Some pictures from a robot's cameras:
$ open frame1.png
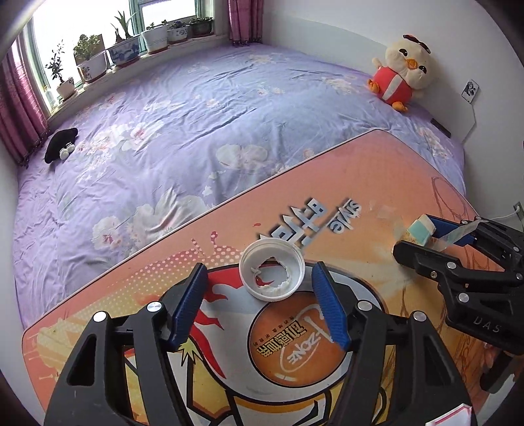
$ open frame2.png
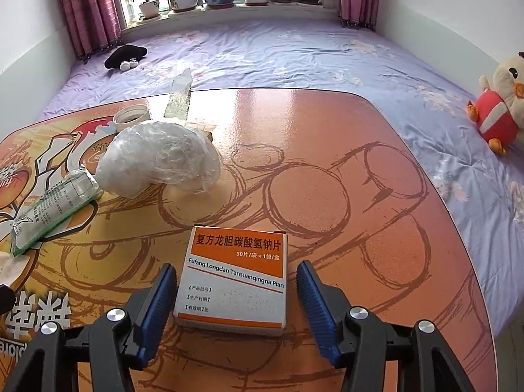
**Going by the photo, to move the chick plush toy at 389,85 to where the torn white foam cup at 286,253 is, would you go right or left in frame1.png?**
left

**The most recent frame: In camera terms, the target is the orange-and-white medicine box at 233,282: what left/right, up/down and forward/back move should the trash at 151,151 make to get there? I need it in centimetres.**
5.0 cm to the right / 6.6 cm down / 3.3 cm back

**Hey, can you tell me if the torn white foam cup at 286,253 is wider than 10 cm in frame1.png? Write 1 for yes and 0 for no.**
0

